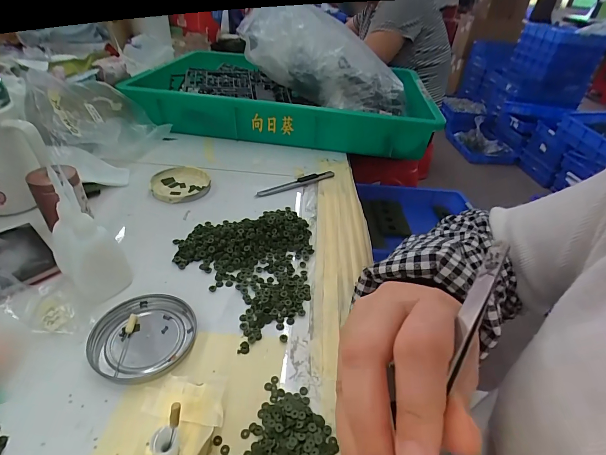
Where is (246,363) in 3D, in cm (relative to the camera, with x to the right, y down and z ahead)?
(-4.5, 10.9, 26.7)

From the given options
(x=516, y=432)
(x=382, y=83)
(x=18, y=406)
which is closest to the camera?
(x=516, y=432)

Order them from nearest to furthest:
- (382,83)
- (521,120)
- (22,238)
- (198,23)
(22,238)
(382,83)
(198,23)
(521,120)

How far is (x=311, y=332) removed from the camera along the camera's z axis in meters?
0.296

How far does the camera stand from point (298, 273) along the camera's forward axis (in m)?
0.349

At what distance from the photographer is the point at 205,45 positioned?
115.8 cm

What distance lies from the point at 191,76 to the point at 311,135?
285 millimetres

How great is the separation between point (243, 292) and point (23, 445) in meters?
0.180

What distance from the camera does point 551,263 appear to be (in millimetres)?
278

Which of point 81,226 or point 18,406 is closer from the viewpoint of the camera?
point 18,406

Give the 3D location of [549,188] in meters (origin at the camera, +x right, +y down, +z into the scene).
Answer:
(1.596, -0.251, 2.169)

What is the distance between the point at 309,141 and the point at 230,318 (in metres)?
0.380

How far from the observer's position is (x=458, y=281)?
20.8 cm

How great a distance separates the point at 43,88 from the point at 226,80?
309 millimetres

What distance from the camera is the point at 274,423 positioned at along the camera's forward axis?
0.230 meters

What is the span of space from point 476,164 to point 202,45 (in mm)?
2017

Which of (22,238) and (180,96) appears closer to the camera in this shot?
(22,238)

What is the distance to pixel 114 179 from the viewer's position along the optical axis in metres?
0.454

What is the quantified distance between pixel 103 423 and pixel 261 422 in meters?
0.105

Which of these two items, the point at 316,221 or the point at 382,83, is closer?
the point at 316,221

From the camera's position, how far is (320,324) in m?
0.302

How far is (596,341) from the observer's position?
0.625 ft

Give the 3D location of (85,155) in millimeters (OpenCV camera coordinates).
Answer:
(-293, -98, 451)
